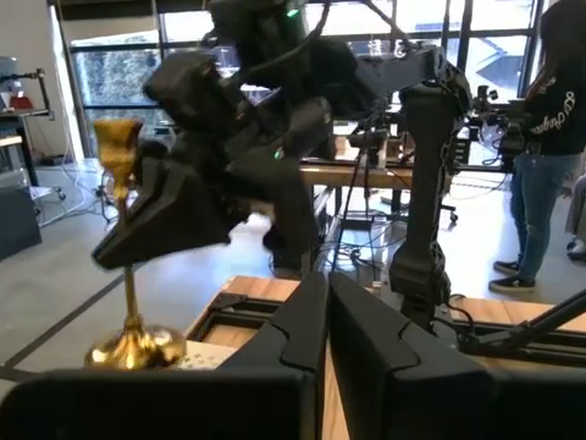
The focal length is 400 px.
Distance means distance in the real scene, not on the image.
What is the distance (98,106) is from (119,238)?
5.848 metres

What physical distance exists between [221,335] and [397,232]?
8.305 feet

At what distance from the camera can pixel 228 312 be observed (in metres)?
0.775

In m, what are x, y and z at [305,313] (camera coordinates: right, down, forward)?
(0.003, 0.019, 0.079)

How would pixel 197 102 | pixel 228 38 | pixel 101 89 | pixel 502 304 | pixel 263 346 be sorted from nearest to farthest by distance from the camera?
1. pixel 263 346
2. pixel 197 102
3. pixel 228 38
4. pixel 502 304
5. pixel 101 89

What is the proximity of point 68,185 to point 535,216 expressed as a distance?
495.7 cm

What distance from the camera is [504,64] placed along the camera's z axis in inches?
171.59

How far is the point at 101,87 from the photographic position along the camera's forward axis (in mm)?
5205

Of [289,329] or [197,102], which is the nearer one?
[289,329]

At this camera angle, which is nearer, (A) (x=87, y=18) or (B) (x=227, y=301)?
(B) (x=227, y=301)

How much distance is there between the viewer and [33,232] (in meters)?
3.366

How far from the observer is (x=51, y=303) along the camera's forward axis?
2.494 m

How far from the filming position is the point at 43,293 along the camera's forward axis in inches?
102.86

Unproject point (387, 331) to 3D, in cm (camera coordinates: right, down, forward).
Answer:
(1.7, 2.0, 7.0)

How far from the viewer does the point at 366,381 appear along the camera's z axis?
70mm

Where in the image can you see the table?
(358,177)

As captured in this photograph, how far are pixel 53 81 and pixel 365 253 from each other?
4.696 m

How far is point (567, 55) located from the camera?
2087 mm
